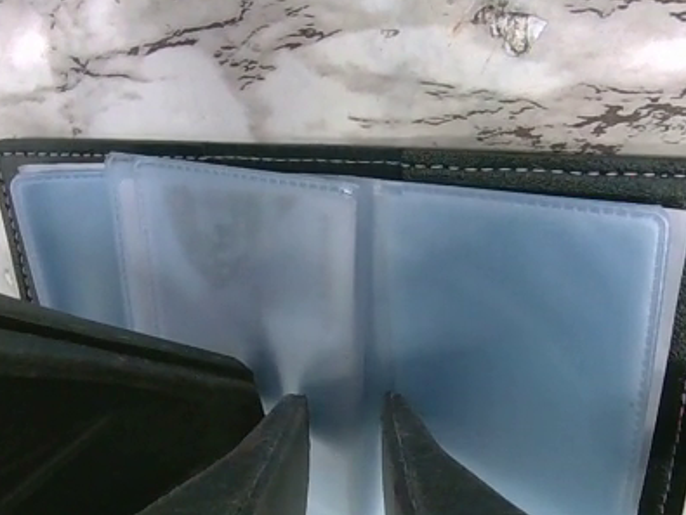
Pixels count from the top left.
the depth at pixel x=530, y=375? Reply in plain English. Answer: The z-distance from the camera to pixel x=530, y=375 is 125 millimetres.
Give me the depth of the card holder at x=367, y=156. Reply in plain English. Answer: From the look of it, the card holder at x=367, y=156 is 135 millimetres from the camera.
